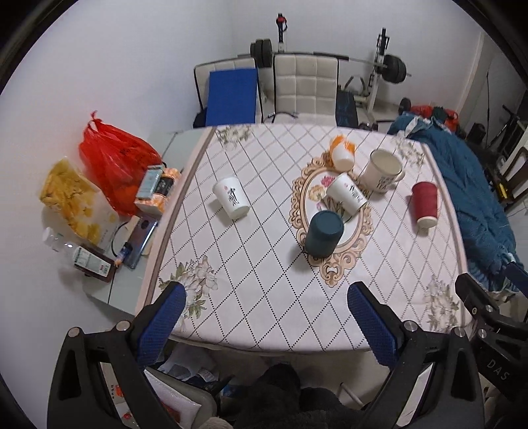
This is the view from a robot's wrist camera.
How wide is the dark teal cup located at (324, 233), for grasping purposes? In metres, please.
roughly 0.06m
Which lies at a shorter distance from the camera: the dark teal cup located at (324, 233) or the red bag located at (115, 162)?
the dark teal cup
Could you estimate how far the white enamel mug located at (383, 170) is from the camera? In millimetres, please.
roughly 425mm
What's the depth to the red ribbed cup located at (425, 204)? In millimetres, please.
roughly 399mm
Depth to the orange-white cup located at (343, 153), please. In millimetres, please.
roughly 487mm
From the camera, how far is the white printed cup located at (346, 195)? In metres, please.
roughly 0.43m
